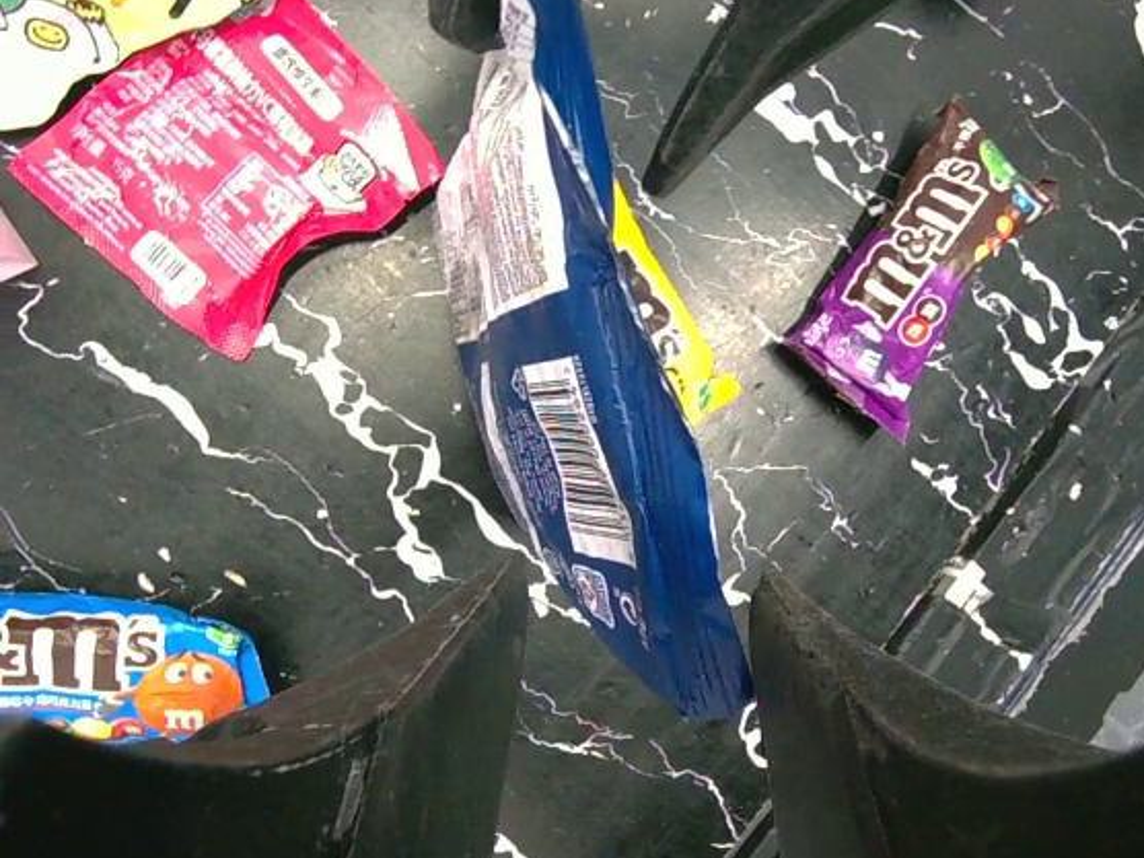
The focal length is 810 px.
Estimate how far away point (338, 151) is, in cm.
26.2
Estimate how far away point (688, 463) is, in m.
0.127
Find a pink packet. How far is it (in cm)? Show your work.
Position in the image: (239, 143)
Edges: (117, 268), (352, 52)
Size in the image = sqrt((352 - 117)^2 + (268 - 52)^2) = 319 px
Physical size ≈ 10.3 cm
Depth = focal length * physical size / size in the image = 810 * 10.3 / 319 = 26.2 cm
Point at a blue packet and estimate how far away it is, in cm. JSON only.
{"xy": [97, 667], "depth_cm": 24.7}
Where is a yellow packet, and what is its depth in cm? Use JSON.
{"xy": [684, 352], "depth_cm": 28.5}
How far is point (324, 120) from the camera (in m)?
0.260
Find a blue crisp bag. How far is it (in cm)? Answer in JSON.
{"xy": [591, 447], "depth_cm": 14.5}
